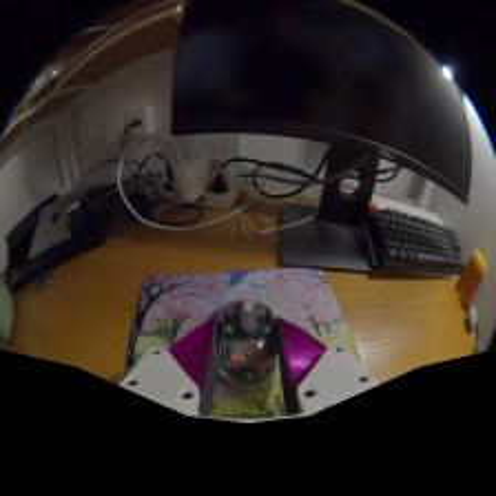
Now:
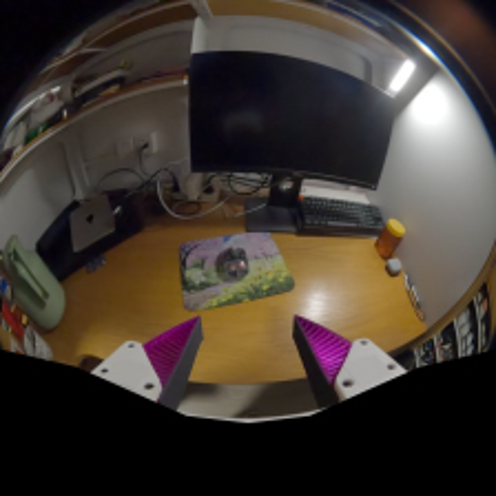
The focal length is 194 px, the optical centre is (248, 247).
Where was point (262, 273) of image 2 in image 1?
hidden
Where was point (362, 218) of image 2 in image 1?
[446, 247]
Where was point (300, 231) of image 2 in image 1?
[373, 269]
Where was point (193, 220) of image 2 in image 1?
[184, 234]
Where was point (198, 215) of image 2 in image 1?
[193, 227]
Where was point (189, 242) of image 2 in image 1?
[163, 276]
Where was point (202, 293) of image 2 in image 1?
hidden
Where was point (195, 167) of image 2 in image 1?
[180, 123]
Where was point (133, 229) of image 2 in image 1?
[92, 239]
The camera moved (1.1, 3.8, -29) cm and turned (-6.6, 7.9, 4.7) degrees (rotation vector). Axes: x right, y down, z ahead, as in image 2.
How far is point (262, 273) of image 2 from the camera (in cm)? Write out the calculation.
Same point in image 1: hidden, so can't triangulate
Estimated depth ≈ 47.8 cm
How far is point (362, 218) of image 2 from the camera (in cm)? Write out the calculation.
Same point in image 1: (446, 247)
Lens distortion: too large to triangulate
Estimated depth ≈ 59.5 cm
